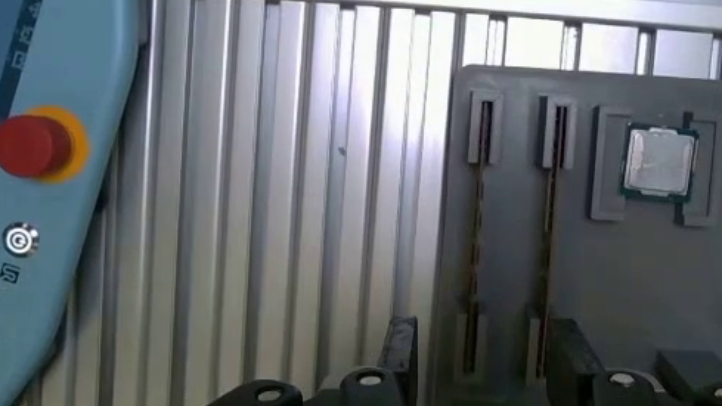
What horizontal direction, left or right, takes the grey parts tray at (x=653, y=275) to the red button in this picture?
Left
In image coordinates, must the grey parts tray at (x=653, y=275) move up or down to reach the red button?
Up
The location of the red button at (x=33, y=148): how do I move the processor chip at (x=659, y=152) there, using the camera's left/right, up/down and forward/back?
11.5 in to the left / 0.1 in up / 1.2 in back
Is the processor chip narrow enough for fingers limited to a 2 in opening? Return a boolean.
True
